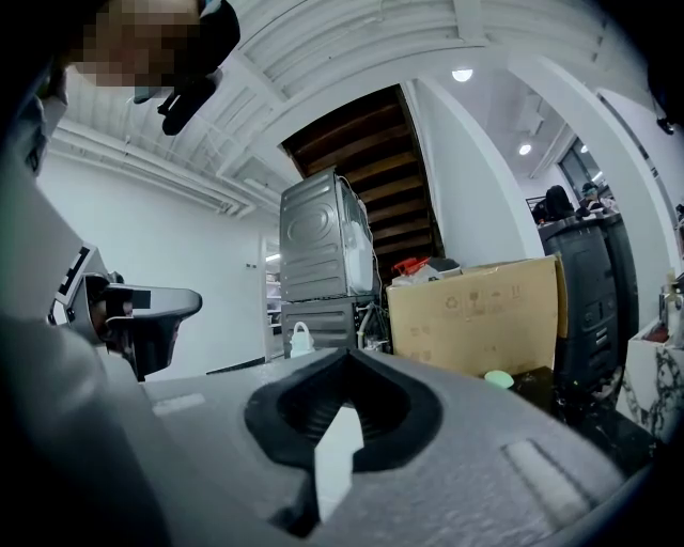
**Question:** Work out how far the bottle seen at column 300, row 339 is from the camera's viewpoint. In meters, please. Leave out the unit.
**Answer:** 0.483

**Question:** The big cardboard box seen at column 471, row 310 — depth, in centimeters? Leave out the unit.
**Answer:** 34.8

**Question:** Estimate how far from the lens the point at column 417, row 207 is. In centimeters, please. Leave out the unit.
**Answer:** 182.3

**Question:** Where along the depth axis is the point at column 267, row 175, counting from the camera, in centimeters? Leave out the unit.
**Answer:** 185.8

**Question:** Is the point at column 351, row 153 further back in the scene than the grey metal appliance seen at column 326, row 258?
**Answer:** Yep

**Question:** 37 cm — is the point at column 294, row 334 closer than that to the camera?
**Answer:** Nope

